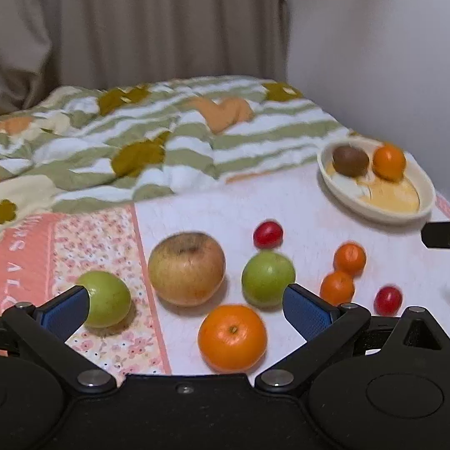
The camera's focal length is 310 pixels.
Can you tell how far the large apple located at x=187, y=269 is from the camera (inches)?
10.3 in
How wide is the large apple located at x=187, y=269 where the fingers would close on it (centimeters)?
6.9 cm
